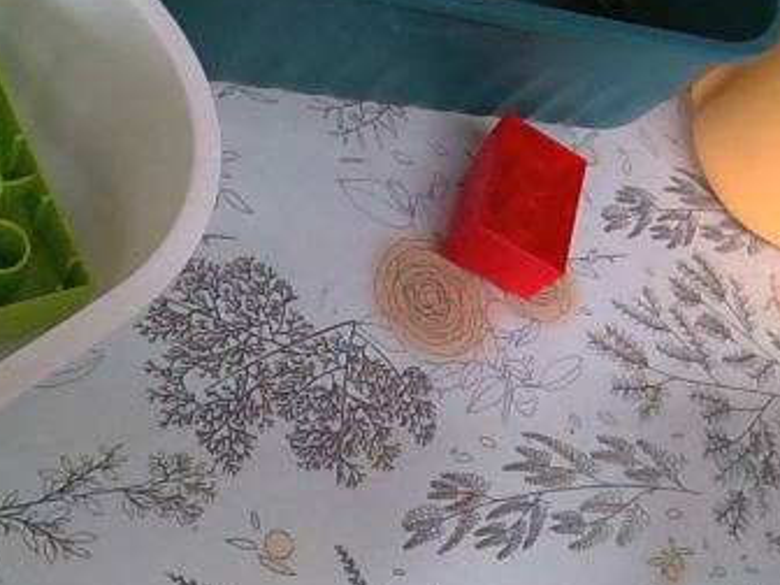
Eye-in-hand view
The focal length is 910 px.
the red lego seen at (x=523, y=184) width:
4 cm
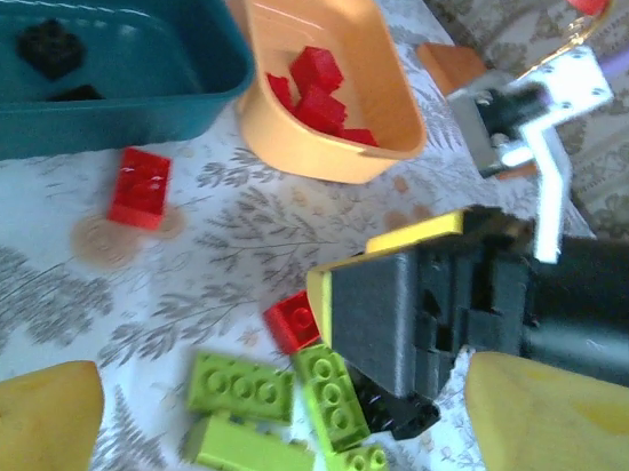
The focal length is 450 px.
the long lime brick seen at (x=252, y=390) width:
3 cm
